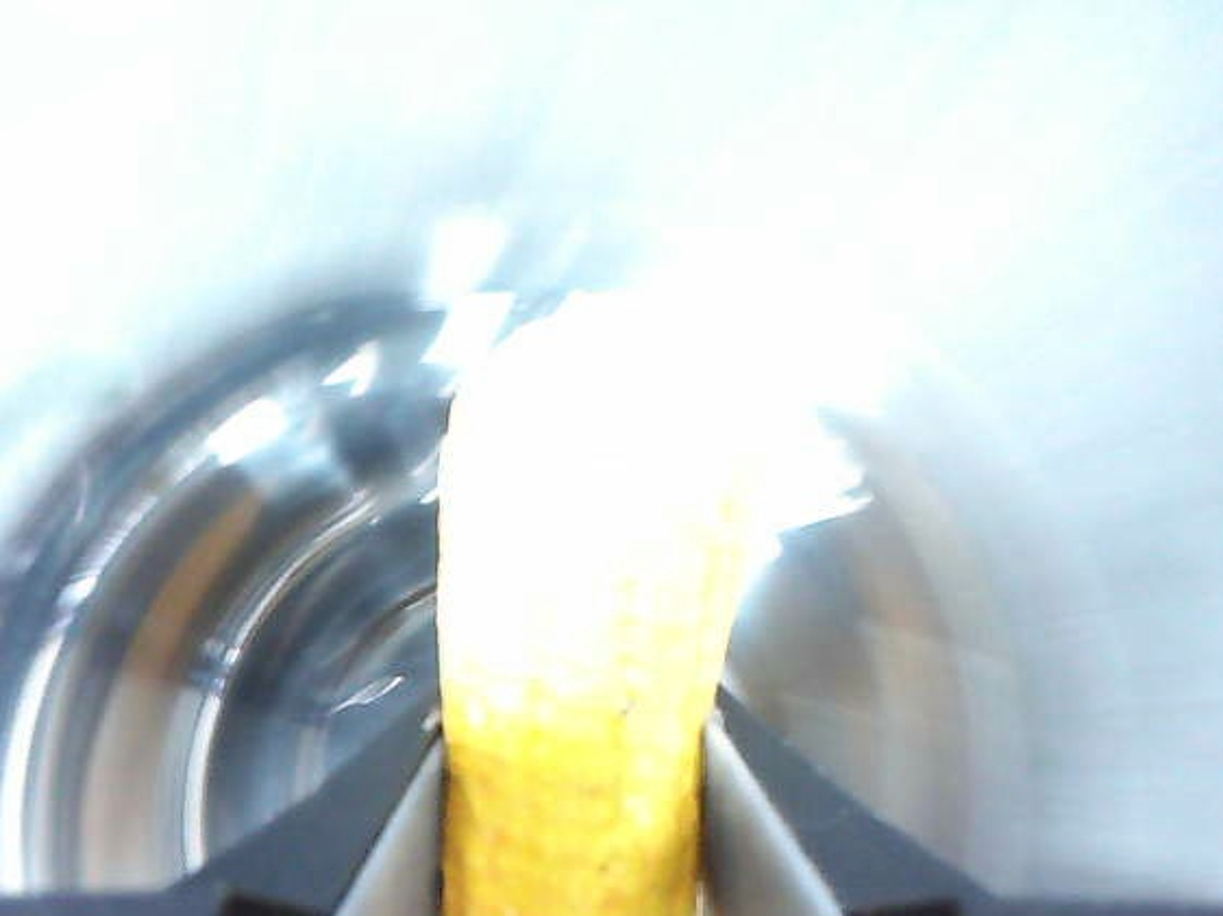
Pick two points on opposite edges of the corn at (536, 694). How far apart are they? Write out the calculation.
Actual size ≈ 3.1 cm
Endpoints: (442, 692), (709, 699)
Size in pixels = √((709 − 442)² + (699 − 692)²) = 267 px
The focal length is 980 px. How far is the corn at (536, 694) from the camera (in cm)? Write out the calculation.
Distance from the camera = focal length × actual size / size in pixels = 980 × 3.1 / 267 = 11.4 cm
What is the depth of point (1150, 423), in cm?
33.8
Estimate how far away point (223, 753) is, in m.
0.293
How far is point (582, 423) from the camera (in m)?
0.105
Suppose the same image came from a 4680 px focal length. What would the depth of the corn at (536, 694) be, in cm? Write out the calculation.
Distance from the camera = focal length × actual size / size in pixels = 4680 × 3.1 / 267 = 54.3 cm
